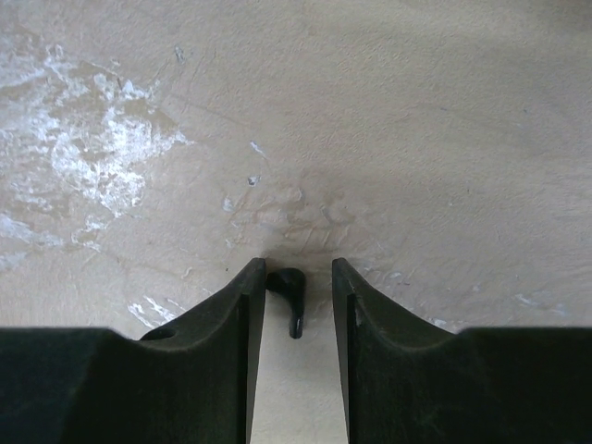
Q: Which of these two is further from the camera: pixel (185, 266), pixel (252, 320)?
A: Pixel (185, 266).
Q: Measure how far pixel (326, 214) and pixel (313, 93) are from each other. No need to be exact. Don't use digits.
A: Five centimetres.
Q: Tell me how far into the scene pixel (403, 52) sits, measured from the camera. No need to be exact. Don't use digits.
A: Fourteen centimetres.
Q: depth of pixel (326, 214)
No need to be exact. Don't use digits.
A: Fifteen centimetres.
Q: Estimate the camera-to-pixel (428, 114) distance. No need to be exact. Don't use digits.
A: Fourteen centimetres.
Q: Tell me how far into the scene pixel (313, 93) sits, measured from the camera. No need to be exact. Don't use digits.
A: Fourteen centimetres.
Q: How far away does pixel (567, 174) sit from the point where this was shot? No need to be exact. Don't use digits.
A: Fifteen centimetres.
